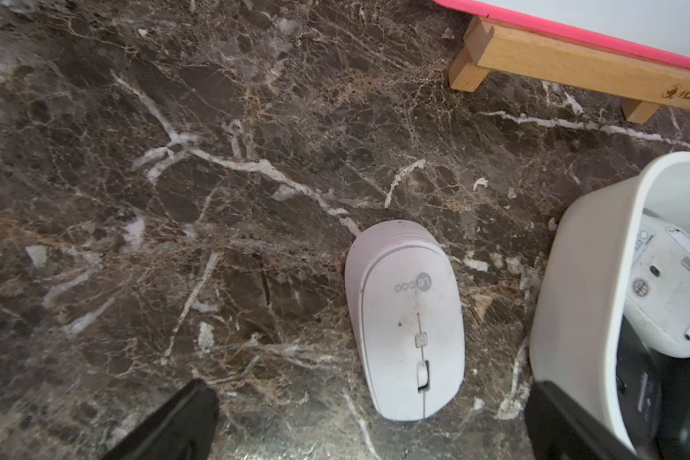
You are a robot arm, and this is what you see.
How wide is the white mouse @ (403, 296), for grasping purposes in centimetres? Round it.
=> 6 cm
How much distance separates the camera from the storage box in centimetres? Round it.
=> 20 cm
